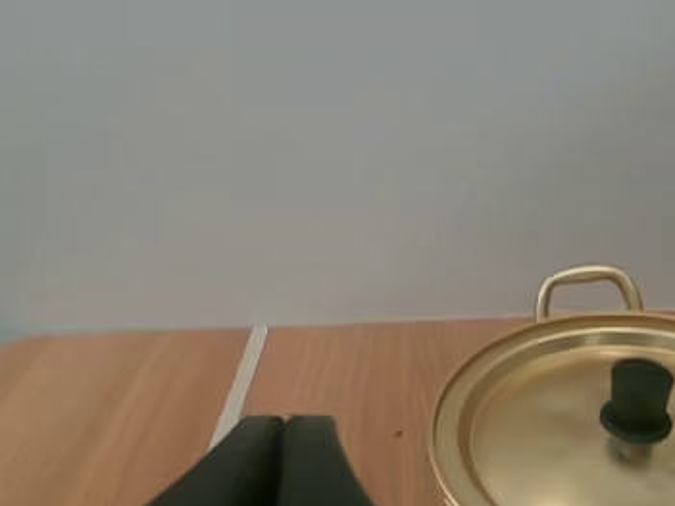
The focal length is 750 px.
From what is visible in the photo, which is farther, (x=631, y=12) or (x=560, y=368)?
(x=631, y=12)

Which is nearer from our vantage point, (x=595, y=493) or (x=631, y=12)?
(x=595, y=493)

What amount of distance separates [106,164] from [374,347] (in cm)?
21.1

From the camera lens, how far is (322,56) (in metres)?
0.440

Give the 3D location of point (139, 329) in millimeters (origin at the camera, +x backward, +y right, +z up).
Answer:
(-552, -144, -56)

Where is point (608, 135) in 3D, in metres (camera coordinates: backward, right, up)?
(-0.444, 0.163, 0.071)

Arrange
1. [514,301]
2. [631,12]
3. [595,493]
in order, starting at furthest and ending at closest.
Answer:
[514,301] > [631,12] > [595,493]

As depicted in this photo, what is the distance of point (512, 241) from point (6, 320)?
0.376 meters

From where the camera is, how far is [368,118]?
0.456 metres

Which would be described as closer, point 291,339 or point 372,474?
point 372,474

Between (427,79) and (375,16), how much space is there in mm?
48

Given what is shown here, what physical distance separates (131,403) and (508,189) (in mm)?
271

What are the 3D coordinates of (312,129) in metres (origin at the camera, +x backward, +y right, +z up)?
(-0.464, -0.015, 0.076)

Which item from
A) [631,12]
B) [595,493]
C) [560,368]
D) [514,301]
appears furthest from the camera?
[514,301]

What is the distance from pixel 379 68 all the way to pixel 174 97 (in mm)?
128

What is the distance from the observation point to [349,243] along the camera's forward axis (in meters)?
0.502

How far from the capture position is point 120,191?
1.647ft

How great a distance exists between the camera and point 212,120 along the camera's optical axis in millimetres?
469

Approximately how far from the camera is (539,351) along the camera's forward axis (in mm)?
348

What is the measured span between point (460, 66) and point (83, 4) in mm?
222

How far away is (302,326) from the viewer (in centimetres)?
53.1

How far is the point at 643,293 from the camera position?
0.495 metres

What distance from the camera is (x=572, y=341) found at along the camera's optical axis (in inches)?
13.84
